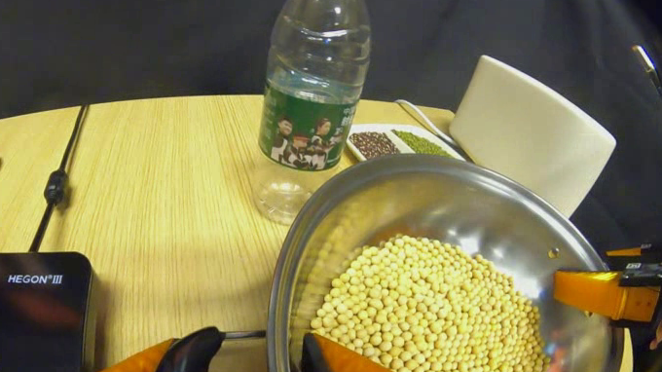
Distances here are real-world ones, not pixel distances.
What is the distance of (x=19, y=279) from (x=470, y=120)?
1.684ft

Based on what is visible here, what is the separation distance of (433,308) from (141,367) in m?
0.189

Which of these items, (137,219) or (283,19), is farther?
(137,219)

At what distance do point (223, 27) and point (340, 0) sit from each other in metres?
0.239

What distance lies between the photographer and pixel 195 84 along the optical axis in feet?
1.246

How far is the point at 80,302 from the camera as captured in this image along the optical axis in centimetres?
9.8

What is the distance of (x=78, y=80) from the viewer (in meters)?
0.286

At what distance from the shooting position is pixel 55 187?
0.175 metres

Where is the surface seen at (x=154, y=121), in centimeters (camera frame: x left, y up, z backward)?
(21.1, 9.6, -32.6)

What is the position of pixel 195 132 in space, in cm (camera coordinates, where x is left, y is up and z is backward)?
(15.3, 7.3, -32.6)

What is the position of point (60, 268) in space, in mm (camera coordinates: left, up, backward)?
(135, -48, -107)

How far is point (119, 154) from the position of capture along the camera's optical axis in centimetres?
26.1

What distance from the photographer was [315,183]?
0.229 metres

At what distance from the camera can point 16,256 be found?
97 mm

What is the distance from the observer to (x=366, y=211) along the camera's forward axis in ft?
0.672

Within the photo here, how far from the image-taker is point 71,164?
22.8 cm

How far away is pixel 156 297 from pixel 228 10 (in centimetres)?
36.2

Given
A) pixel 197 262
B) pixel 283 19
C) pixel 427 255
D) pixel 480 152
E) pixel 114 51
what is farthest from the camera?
pixel 480 152

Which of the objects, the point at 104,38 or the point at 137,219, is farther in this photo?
the point at 104,38

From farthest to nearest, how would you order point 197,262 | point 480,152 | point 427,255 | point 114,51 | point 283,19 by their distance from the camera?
1. point 480,152
2. point 114,51
3. point 427,255
4. point 197,262
5. point 283,19

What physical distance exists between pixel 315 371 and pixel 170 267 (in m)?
0.137

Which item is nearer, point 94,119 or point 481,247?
point 481,247

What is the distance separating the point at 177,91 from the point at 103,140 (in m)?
0.147
